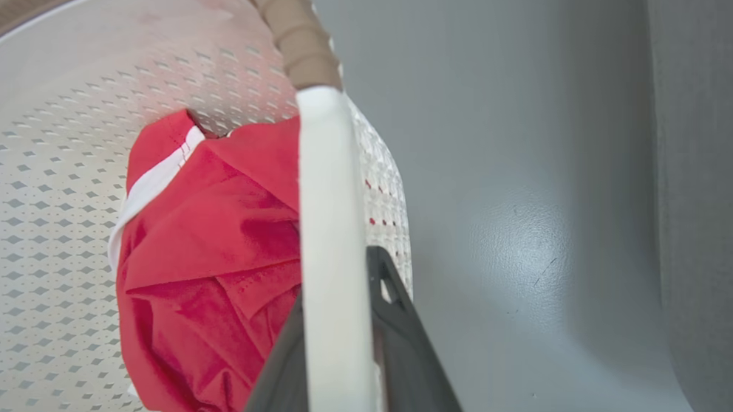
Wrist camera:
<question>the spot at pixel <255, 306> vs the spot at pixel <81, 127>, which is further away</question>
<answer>spot at pixel <81, 127></answer>
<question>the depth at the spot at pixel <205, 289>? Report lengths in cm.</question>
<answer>16.0</answer>
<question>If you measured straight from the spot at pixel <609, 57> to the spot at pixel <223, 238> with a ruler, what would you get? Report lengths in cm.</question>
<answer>22.7</answer>
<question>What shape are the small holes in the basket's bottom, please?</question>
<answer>Diamond-shaped.</answer>
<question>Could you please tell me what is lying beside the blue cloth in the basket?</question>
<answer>The cloth is red, not blue.</answer>
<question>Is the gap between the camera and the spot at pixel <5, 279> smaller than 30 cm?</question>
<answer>yes</answer>
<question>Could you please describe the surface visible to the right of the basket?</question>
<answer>It is a smooth, slightly shiny grey surface.</answer>
